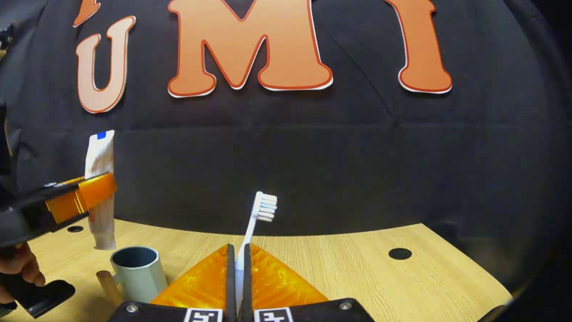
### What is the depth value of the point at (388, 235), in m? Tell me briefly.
The point at (388, 235) sits 0.512 m from the camera.

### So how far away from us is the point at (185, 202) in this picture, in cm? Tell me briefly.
The camera is separated from the point at (185, 202) by 54.2 cm.

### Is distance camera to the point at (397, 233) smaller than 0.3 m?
No

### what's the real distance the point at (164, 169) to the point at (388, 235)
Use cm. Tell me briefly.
The straight-line distance between the point at (164, 169) and the point at (388, 235) is 59.6 cm.

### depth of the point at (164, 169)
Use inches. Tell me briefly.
Relative to the camera, the point at (164, 169) sits at a depth of 20.5 in.

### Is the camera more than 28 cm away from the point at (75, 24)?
Yes

